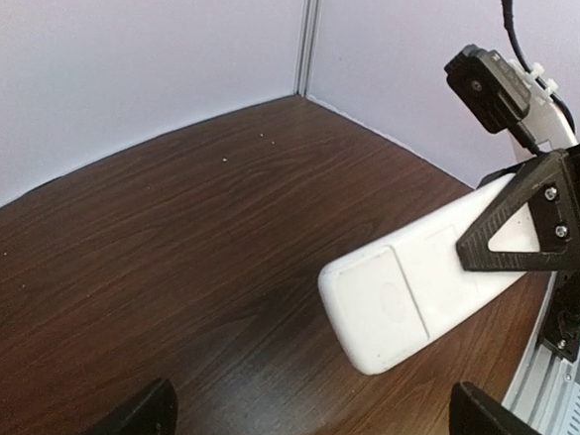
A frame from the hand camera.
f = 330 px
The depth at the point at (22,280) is 13.3 inches.
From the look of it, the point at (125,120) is 22.6 inches from the camera.
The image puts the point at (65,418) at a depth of 9.1 inches.
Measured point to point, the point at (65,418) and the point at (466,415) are 13.3 inches apart.
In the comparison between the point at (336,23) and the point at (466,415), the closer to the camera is the point at (466,415).
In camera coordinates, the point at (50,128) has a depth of 18.5 inches.
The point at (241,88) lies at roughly 29.0 inches from the camera.
